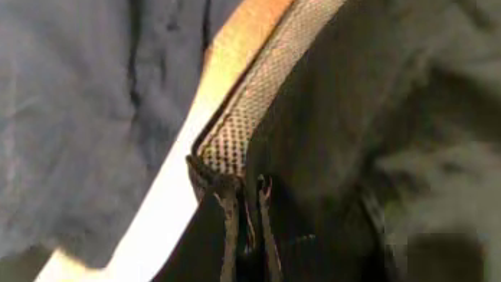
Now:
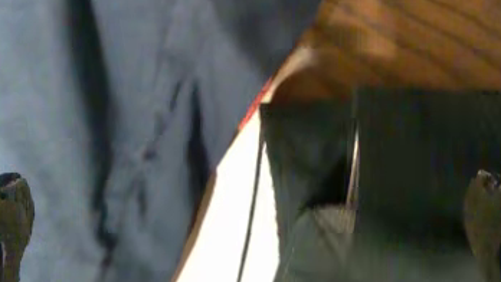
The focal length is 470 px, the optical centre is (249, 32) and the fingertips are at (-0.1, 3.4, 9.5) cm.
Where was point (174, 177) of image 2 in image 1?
[190, 47]
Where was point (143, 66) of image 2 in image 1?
out of view
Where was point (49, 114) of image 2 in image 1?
out of view
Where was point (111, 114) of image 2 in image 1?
out of view
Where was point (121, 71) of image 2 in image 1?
out of view
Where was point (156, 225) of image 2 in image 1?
[173, 88]
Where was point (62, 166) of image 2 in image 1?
[94, 39]
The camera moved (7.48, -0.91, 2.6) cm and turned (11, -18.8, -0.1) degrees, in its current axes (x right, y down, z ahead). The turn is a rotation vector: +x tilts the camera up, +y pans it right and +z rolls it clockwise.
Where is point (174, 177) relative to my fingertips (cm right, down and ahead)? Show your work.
Match in image 1: (190, 47)
Lens distortion: small
Corrected for the turn = (190, 47) rotated by (-11, 18.8, 0.1) degrees = (347, 141)
Parallax in x = 347 - 174 = 173 px
Pixels from centre = 347 - 249 = 98 px
Depth = (focal length · move right - pixels from centre · move ahead) / parallax = (470 · 7.48 - 98 · 2.6) / 173 = (3515.6 - 254.8) / 173 = 3260.8 / 173 = 18.8 cm
Right of the camera = (x - centre x) · depth / focal length = (174 - 249) · 18.8 / 470 = -3.0 cm
Down from the camera = (y - centre y) · depth / focal length = (177 - 32) · 18.8 / 470 = 5.8 cm
From the fingertips = (right, down, depth) - fingertips = (-3.0, 5.8, 18.8) - (-0.1, 3.4, 9.5) = (-2.9, 2.4, 9.3) cm
Between the fingers? no
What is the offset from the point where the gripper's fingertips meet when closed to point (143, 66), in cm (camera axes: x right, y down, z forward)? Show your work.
Match in image 1: out of view, so can't triangulate
Depth ≈ 17.7 cm
Right of the camera = (x - centre x) · depth / focal length = (143 - 249) · 17.7 / 470 = -4.0 cm
Down from the camera = (y - centre y) · depth / focal length = (66 - 32) · 17.7 / 470 = 1.3 cm
From the fingertips = (right, down, depth) - fingertips = (-4.0, 1.3, 17.7) - (-0.1, 3.4, 9.5) = (-3.9, -2.1, 8.2) cm
Between the fingers? no
